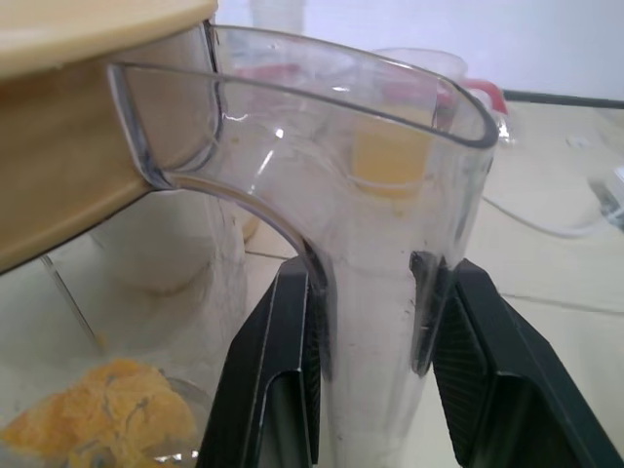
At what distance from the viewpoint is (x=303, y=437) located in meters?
0.07

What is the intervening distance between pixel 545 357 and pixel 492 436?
16 mm

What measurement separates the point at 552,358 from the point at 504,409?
12mm

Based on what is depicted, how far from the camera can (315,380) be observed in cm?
6.6

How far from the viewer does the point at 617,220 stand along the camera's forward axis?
0.30m

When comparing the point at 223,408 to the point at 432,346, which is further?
the point at 432,346

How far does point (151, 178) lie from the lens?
2.80 inches

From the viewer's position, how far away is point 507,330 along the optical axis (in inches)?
2.56

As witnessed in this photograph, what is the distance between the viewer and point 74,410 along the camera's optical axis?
0.422ft

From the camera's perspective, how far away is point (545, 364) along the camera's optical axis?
2.39 inches

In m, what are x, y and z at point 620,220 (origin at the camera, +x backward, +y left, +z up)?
(-0.303, -0.251, 0.011)

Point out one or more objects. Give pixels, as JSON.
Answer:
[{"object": "blender jar", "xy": [292, 196]}]

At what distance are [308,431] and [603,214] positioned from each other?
1.156ft

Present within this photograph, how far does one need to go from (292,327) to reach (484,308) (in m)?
0.03

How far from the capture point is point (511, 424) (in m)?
0.06

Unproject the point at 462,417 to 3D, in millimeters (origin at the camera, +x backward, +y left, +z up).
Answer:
(-68, -28, -33)
